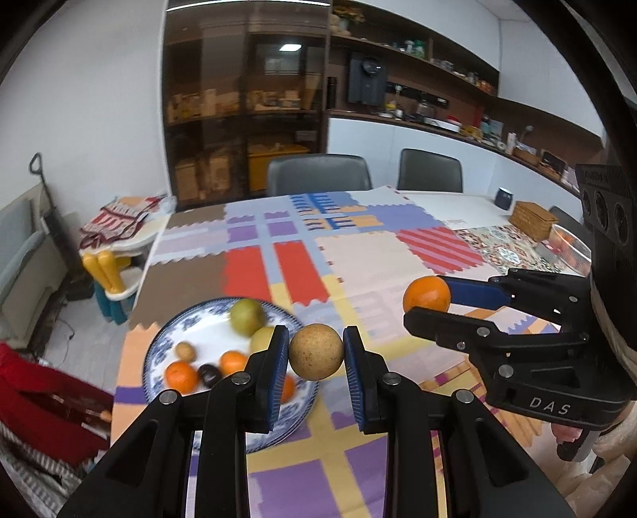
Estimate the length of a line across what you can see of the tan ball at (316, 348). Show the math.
Physical size ≈ 2.9 cm
Endpoints: (316, 323), (316, 381)
Size in the image = 381 - 323 = 58 px
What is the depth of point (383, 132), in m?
1.15
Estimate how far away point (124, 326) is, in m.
1.09
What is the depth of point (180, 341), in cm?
27.8
